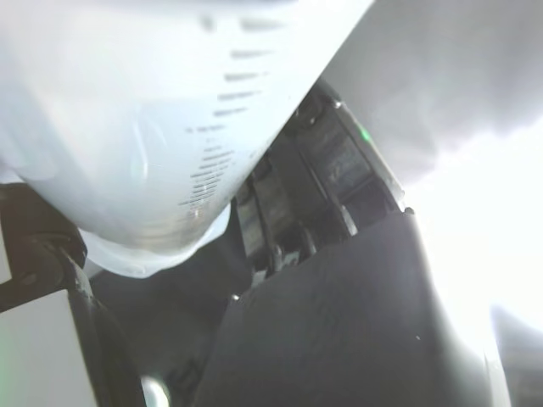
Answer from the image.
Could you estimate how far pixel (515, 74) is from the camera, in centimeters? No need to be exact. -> 35 centimeters
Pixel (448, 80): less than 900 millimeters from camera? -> yes
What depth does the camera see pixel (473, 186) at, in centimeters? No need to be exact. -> 45 centimeters
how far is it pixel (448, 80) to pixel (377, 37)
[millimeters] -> 113 millimeters
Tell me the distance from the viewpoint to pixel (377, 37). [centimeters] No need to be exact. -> 38 centimeters
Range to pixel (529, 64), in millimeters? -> 339 millimeters
